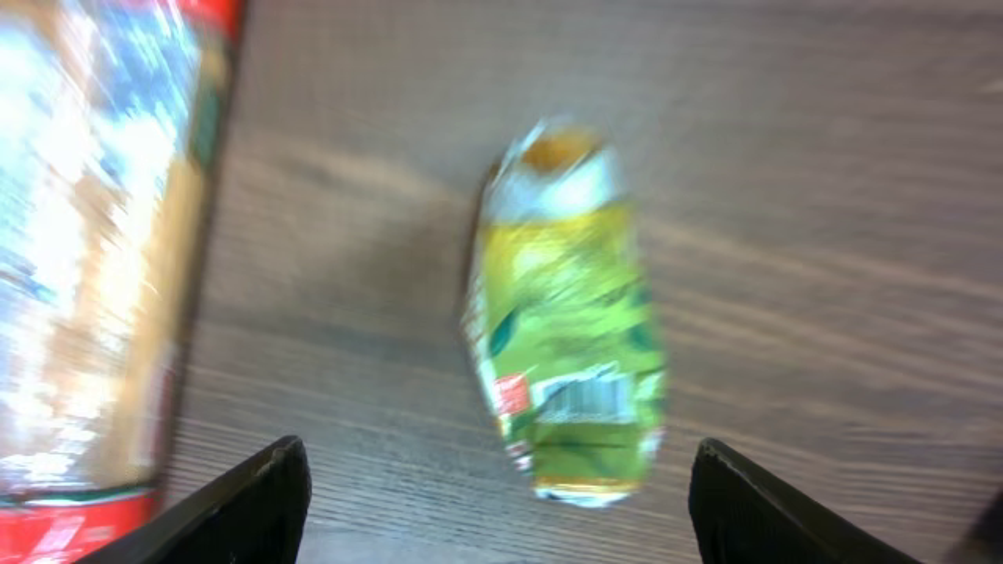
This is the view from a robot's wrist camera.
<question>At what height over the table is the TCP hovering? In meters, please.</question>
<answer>0.126 m.</answer>
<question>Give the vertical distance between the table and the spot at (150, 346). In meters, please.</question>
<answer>0.019 m.</answer>
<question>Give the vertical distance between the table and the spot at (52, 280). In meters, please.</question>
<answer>0.033 m.</answer>
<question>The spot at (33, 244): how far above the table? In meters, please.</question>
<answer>0.034 m.</answer>
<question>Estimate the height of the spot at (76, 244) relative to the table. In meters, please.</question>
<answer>0.031 m.</answer>
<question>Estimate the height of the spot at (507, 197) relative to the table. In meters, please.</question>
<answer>0.036 m.</answer>
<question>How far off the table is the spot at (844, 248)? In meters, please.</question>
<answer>0.000 m.</answer>
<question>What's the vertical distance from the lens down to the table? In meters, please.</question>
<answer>0.218 m.</answer>
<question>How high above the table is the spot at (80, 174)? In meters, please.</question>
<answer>0.032 m.</answer>
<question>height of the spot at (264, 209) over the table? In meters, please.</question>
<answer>0.000 m.</answer>
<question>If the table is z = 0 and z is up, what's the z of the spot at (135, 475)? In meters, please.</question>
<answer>0.019 m.</answer>
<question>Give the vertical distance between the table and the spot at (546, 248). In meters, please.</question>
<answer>0.048 m.</answer>
